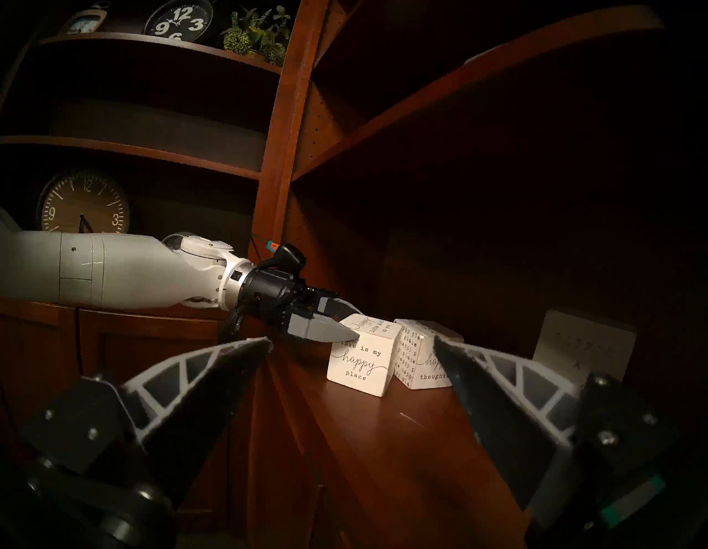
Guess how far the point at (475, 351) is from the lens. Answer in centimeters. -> ~9 centimeters
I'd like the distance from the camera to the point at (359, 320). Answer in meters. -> ~0.37 meters
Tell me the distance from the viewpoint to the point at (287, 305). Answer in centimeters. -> ~34 centimeters
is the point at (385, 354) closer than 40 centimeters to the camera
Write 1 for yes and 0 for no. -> 1
